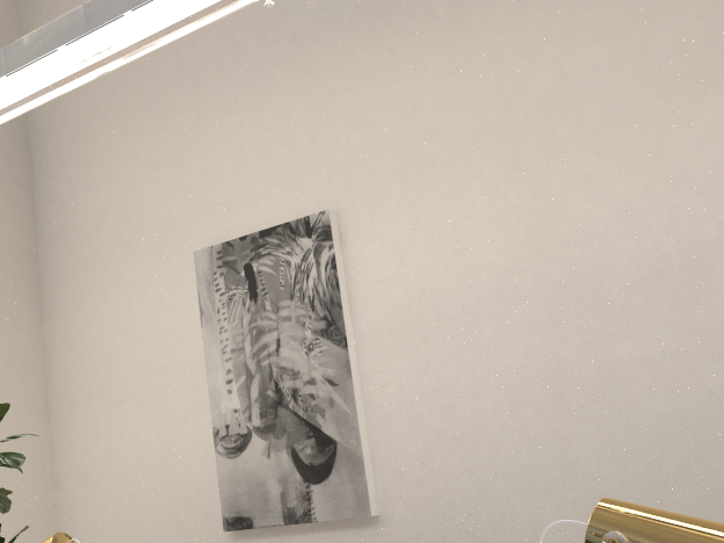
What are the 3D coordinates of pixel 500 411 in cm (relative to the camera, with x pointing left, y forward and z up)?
(-48, 363, -49)

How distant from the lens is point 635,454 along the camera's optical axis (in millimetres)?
3356

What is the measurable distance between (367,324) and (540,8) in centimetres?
132

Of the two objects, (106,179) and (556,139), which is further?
(106,179)

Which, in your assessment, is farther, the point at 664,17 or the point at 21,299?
the point at 21,299

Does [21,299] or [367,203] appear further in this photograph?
[21,299]

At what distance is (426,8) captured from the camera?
12.9 feet

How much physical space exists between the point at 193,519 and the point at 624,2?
2.68 m

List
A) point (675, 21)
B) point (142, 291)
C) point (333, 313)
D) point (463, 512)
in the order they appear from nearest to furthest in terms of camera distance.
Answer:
point (675, 21) → point (463, 512) → point (333, 313) → point (142, 291)

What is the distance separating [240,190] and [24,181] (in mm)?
1408

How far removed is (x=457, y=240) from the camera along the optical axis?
3.77m

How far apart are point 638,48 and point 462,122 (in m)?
0.68

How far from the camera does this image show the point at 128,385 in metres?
4.65

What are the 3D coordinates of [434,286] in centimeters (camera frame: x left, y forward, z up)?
(-27, 381, -5)

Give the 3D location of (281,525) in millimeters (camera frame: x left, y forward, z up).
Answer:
(318, 4048, -994)

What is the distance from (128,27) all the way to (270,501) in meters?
2.20

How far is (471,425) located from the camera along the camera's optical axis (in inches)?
145

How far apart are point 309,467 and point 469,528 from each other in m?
0.69

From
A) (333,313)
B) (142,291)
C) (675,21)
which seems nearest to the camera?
(675,21)

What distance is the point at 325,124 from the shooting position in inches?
164

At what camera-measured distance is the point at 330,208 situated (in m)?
4.10

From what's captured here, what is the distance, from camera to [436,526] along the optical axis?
373 centimetres

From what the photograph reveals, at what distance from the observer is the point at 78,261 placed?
4.91m
